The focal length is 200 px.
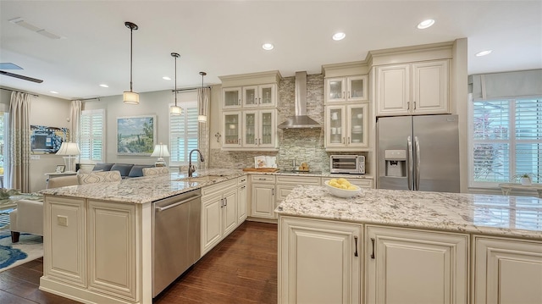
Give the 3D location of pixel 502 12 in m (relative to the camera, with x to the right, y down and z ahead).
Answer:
(2.56, -1.55, 2.20)

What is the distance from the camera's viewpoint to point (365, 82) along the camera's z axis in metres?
3.48

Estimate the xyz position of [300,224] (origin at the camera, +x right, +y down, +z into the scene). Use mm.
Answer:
(189, 472, 1289)

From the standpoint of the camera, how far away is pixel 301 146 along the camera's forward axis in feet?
13.8

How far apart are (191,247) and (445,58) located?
4.19 metres

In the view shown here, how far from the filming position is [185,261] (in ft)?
6.70

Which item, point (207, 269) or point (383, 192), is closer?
point (383, 192)

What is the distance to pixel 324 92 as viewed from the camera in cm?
376

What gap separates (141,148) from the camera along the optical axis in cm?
540

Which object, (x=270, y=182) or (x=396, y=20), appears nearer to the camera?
(x=396, y=20)

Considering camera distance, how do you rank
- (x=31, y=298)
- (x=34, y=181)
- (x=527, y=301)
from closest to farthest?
(x=527, y=301)
(x=31, y=298)
(x=34, y=181)

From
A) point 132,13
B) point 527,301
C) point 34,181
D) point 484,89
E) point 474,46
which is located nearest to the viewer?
point 527,301

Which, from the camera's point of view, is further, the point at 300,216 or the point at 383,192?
the point at 383,192

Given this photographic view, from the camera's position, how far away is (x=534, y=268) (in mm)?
985

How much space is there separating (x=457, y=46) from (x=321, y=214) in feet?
10.8

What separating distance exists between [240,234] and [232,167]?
171cm

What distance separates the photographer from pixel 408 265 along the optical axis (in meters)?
1.12

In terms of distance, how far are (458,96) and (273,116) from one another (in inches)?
111

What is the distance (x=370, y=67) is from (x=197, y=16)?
2.69 metres

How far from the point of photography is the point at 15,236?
8.91 feet

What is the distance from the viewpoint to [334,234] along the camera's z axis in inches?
48.3

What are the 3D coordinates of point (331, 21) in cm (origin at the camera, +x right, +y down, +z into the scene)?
(73, -157, 239)

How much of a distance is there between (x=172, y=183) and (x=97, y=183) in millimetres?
860
